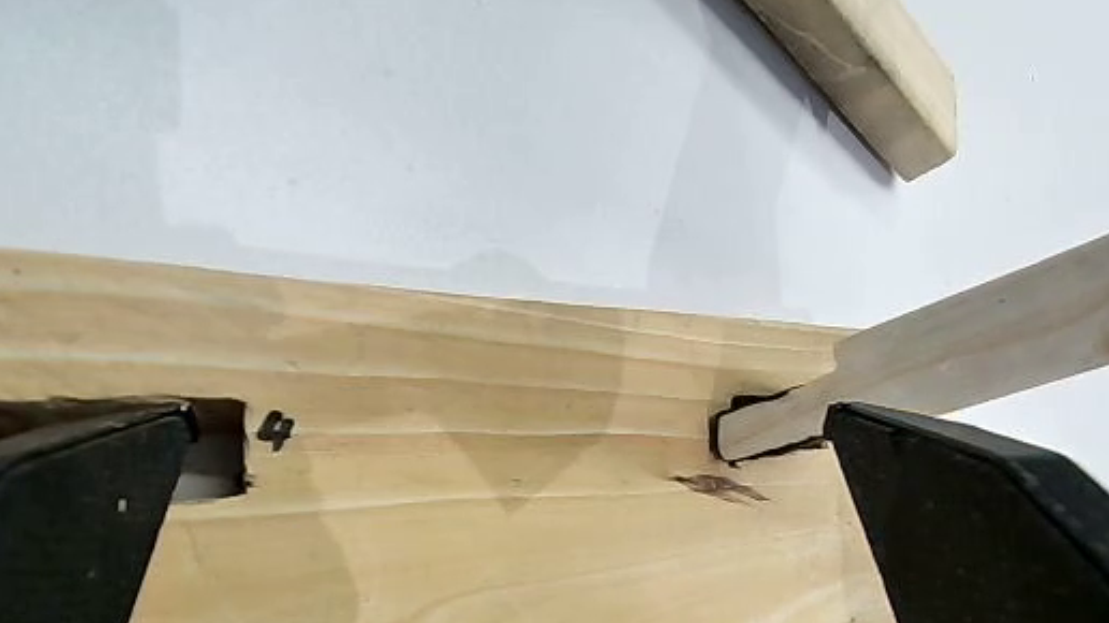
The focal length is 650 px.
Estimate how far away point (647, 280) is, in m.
0.16
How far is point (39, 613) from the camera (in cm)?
6.6
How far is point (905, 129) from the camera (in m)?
0.21
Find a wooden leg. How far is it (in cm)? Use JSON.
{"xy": [1082, 312], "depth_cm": 10.1}
